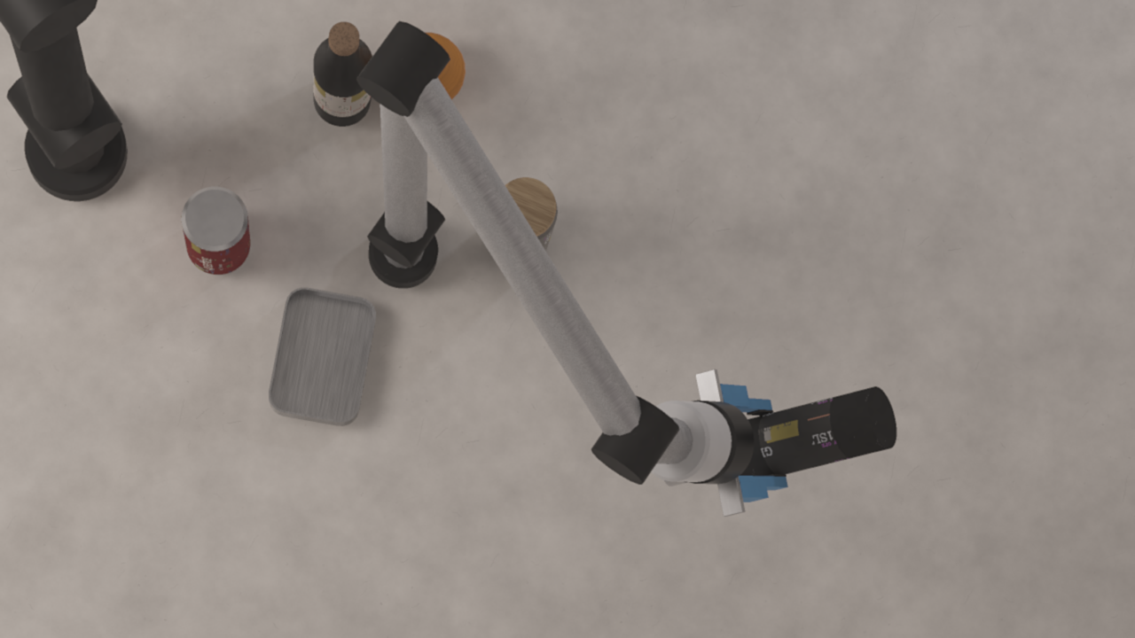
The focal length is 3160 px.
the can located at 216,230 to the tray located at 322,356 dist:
0.19m
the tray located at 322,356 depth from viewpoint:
3.24m
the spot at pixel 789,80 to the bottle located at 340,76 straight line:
0.50m
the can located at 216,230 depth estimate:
3.13m
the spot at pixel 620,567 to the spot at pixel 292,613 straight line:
0.34m
